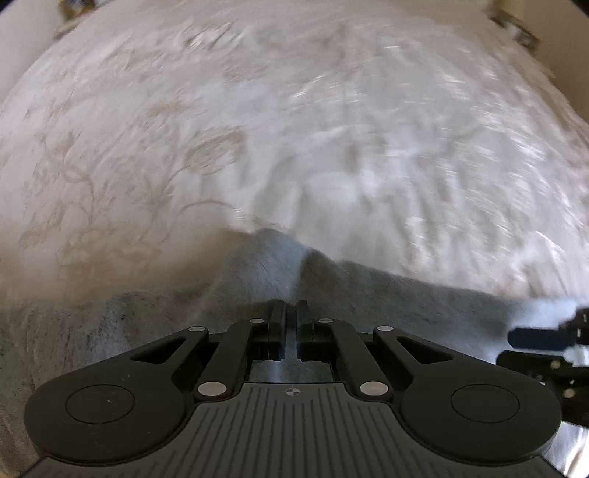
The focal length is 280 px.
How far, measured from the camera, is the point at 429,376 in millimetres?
62

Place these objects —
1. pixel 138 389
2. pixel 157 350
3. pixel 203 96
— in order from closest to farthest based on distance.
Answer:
pixel 138 389, pixel 157 350, pixel 203 96

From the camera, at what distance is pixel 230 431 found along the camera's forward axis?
0.047 meters

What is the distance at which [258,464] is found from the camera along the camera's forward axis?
4.0cm

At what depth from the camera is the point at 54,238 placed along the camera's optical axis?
0.162 metres

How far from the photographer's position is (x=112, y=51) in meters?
0.255

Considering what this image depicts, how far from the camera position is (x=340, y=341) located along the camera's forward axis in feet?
0.284

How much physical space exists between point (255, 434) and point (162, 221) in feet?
0.548

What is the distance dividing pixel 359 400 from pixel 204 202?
166 mm

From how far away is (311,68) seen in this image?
253 millimetres

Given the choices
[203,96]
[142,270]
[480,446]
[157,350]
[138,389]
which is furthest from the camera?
[203,96]

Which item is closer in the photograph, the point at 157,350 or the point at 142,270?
the point at 157,350

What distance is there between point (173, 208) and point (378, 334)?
160mm

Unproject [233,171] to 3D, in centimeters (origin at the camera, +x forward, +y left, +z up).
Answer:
(19.8, 4.3, 5.8)

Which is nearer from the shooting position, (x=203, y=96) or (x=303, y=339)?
(x=303, y=339)

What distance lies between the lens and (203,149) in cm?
20.3

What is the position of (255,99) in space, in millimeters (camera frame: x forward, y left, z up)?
(228, 33, 139)

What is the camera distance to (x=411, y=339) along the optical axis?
0.273ft

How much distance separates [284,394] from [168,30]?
1.476 ft

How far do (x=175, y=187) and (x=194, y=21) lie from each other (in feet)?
1.038

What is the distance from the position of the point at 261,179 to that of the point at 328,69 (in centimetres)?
16.8

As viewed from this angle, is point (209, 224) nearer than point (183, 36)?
Yes

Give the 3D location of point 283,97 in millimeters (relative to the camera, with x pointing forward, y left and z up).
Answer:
(231, 7, 141)
